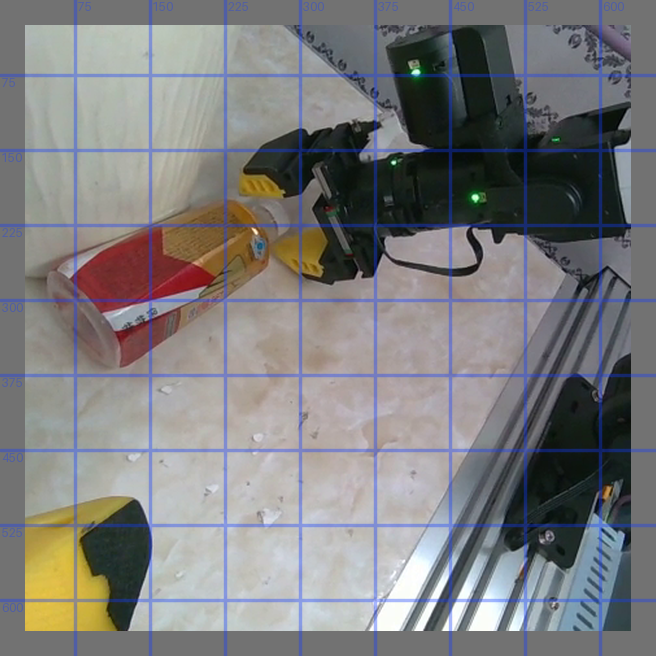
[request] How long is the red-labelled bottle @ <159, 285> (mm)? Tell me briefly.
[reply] The length of the red-labelled bottle @ <159, 285> is about 148 mm.
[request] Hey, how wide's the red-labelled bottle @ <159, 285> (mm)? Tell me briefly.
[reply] In reality, the red-labelled bottle @ <159, 285> is 70 mm wide.
